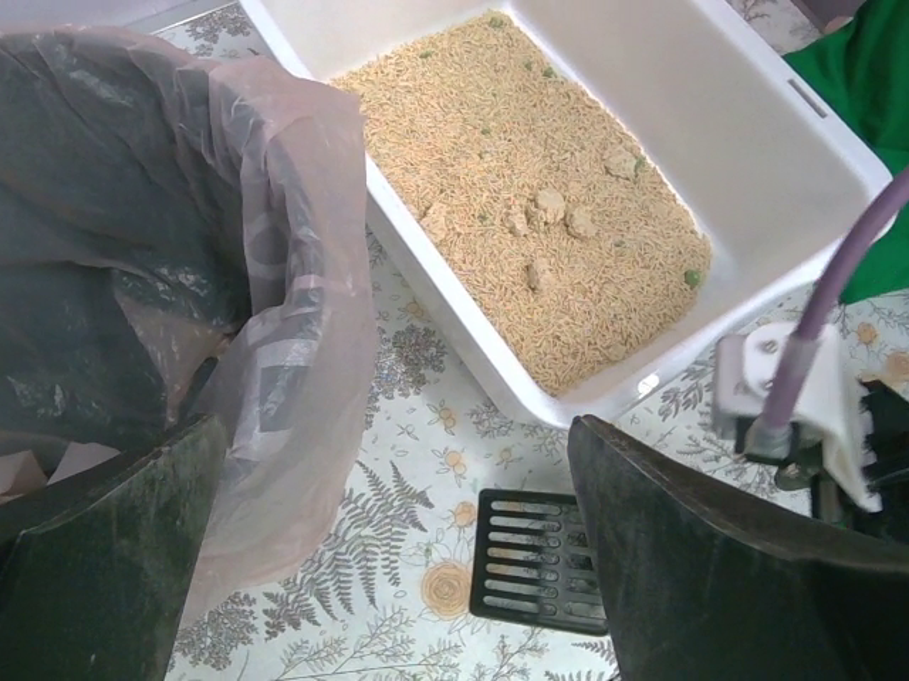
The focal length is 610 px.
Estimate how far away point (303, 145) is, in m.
0.266
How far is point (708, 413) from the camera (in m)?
0.510
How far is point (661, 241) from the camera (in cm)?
54.3
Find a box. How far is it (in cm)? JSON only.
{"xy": [773, 173], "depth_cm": 47.3}
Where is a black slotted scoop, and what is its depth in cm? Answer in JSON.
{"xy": [534, 588], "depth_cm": 45.1}
